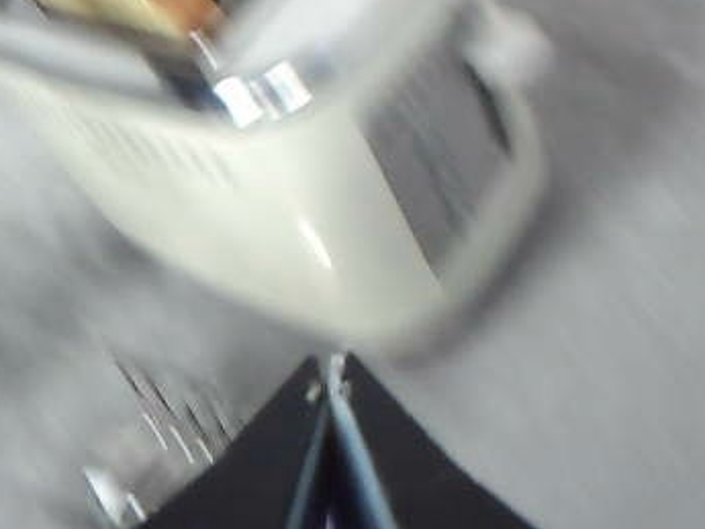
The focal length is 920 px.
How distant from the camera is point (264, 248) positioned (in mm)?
389

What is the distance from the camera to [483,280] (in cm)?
42.8

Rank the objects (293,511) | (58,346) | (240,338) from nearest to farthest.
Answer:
(293,511) < (240,338) < (58,346)

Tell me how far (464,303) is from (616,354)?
0.226ft

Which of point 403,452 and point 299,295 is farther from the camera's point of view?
point 299,295

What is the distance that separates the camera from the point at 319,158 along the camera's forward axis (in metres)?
0.330

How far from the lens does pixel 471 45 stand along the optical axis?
1.169ft

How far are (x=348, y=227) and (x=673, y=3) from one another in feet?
0.916

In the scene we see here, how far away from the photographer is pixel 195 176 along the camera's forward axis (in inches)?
14.41

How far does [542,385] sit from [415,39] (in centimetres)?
16.9

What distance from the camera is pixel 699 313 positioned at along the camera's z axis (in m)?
0.407

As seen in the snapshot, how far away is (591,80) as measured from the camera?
1.667ft

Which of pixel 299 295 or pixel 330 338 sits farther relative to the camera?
pixel 330 338

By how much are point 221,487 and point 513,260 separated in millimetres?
379

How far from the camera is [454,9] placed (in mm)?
346

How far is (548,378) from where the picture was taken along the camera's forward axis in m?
0.415

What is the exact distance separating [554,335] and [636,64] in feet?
0.572

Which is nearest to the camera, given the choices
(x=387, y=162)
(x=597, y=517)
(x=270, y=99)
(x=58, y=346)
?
(x=270, y=99)

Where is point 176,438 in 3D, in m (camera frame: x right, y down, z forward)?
(-0.088, 0.087, 0.466)

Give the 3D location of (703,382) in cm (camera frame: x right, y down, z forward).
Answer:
(14.5, 4.9, 39.0)

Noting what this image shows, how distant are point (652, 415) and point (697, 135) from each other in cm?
15.4

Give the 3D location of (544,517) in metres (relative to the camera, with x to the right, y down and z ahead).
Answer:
(0.077, 0.102, 0.382)

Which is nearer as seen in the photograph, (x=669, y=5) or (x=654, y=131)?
(x=654, y=131)
